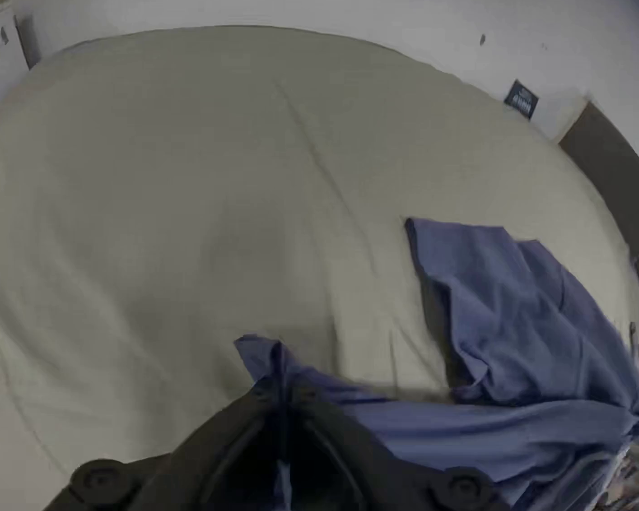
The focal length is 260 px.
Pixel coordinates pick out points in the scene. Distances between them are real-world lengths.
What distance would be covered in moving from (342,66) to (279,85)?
0.603 ft

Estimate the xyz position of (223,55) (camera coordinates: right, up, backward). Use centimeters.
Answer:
(-14.1, 32.8, -31.3)

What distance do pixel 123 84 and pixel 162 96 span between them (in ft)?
0.316

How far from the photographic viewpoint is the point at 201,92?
23.1 centimetres

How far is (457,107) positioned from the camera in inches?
16.62

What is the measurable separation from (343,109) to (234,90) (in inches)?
4.96

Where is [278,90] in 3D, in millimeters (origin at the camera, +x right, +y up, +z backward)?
(-42, 196, -261)

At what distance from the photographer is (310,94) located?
0.267 metres

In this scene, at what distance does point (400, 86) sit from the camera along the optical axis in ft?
1.238

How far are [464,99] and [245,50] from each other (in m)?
0.494

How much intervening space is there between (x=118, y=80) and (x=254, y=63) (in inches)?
7.94

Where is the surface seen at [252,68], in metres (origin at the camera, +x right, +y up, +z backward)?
(-0.084, 0.262, -0.289)

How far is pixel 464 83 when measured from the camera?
672 mm

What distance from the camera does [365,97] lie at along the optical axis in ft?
0.985

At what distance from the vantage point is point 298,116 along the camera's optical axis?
9.38 inches

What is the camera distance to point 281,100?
9.73 inches

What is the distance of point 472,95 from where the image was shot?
0.572 metres
